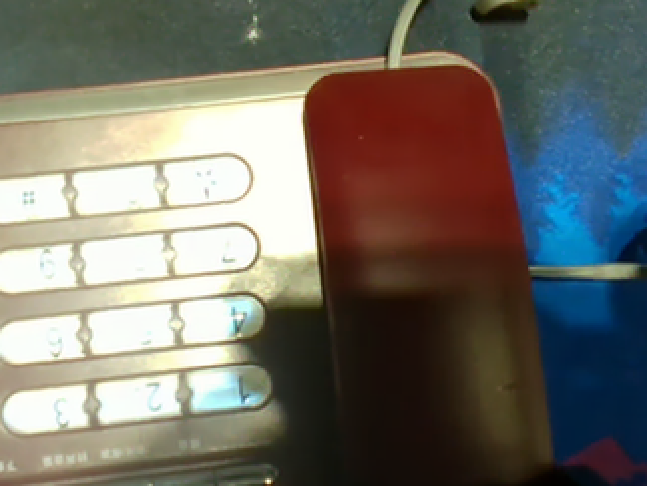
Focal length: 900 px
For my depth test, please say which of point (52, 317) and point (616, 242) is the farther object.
Point (616, 242)

